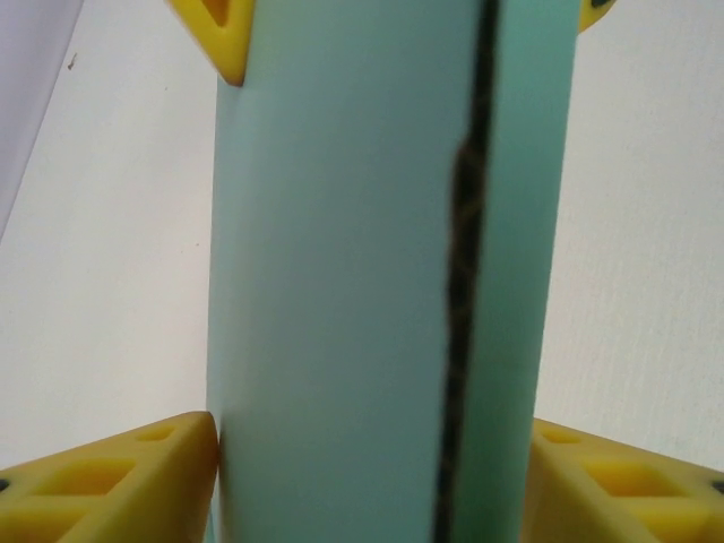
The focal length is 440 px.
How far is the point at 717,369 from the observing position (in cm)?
16.9

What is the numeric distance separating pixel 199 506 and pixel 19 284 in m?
0.42

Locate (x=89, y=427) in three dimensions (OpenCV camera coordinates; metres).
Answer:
(-0.191, 0.111, 0.313)

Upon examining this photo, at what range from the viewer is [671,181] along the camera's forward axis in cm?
19.0

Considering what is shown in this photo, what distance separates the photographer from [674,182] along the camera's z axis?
18.9 cm

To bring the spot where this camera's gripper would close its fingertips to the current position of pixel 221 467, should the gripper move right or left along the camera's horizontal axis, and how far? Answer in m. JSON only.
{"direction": "left", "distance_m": 0.032}

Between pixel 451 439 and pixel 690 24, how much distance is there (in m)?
0.24

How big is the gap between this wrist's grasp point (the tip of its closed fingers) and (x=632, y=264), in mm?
156

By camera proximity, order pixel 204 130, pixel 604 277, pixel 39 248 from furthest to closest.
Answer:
pixel 39 248 → pixel 204 130 → pixel 604 277

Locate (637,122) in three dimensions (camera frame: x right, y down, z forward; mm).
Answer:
(128, -68, 201)

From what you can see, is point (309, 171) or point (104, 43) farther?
point (104, 43)

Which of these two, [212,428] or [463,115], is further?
[212,428]

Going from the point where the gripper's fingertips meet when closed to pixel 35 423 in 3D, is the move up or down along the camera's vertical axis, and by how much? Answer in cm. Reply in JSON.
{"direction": "down", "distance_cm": 8.3}

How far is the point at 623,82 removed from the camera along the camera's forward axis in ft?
0.68

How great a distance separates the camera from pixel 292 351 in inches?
2.79

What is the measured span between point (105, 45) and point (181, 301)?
29.5 centimetres

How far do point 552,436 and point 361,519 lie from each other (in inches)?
1.58

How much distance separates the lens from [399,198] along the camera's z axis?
0.06 meters

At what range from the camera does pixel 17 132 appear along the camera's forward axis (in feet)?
1.53

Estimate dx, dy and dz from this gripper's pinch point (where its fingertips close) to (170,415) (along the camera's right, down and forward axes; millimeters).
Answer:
(-122, 58, 190)

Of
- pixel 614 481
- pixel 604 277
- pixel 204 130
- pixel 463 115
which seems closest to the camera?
pixel 463 115

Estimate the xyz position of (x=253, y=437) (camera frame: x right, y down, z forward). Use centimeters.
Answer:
(-1.9, 3.1, 8.2)

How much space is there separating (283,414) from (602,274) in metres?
0.17

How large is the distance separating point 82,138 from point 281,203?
42.6 cm

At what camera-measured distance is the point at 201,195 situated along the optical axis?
317 millimetres

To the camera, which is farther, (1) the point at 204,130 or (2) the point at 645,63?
(1) the point at 204,130

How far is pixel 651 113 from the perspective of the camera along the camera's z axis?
7.86 inches
